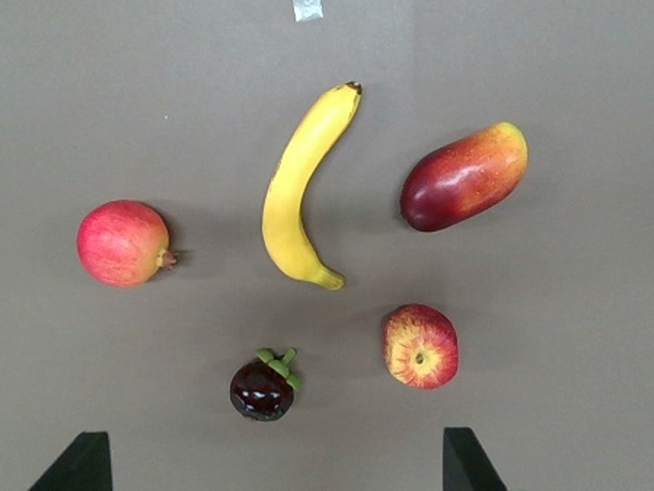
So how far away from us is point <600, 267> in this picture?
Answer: Approx. 54 cm
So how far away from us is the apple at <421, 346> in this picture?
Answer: Approx. 50 cm
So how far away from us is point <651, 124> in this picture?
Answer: Approx. 50 cm
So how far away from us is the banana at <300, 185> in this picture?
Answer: Approx. 49 cm
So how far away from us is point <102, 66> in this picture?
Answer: Approx. 50 cm
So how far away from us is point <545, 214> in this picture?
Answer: Approx. 53 cm
